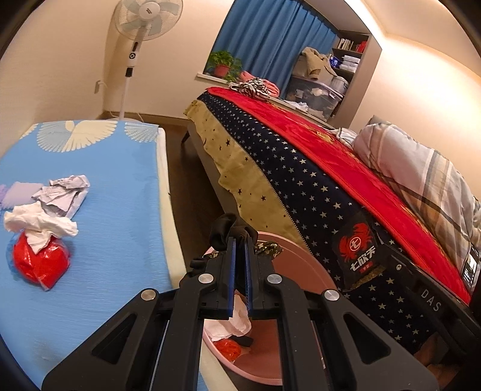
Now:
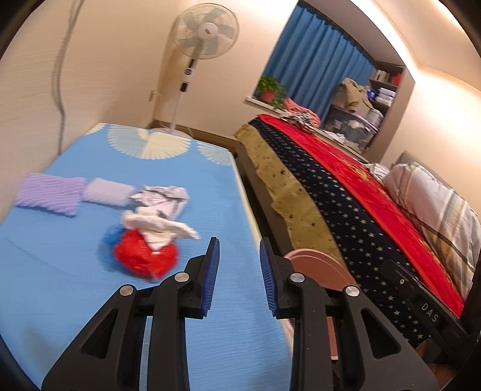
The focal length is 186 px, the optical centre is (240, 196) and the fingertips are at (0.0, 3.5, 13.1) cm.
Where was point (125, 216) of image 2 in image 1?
[4, 218]
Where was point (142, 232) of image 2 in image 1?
[26, 234]
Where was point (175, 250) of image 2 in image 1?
[63, 250]
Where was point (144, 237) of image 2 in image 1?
[27, 239]
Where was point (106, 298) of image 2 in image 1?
out of view
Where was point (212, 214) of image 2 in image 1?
[119, 200]
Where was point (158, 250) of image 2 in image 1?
[40, 253]
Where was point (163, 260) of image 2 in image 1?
[48, 264]
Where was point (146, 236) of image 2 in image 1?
[27, 237]
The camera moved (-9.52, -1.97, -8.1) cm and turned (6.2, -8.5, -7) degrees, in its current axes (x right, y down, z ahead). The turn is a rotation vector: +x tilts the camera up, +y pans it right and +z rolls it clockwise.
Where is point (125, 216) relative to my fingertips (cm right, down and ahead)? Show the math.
In image 1: (4, 218)
Lens distortion: too large to triangulate
Depth by eye ≈ 17.1 cm
Right of the camera ≈ -12.4 cm
Down from the camera ≈ 2.1 cm
From the fingertips = (right, down, depth) - fingertips = (-12.4, 2.1, 17.1) - (0.0, 3.5, 13.1) = (-12.4, -1.4, 4.0) cm
Between the fingers? no
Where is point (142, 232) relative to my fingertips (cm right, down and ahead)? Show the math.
In image 1: (26, 234)
Lens distortion: too large to triangulate
Depth by eye ≈ 19.5 cm
Right of the camera ≈ -11.7 cm
Down from the camera ≈ 4.3 cm
From the fingertips = (right, down, depth) - fingertips = (-11.7, 4.3, 19.5) - (0.0, 3.5, 13.1) = (-11.7, 0.8, 6.4) cm
Between the fingers? no
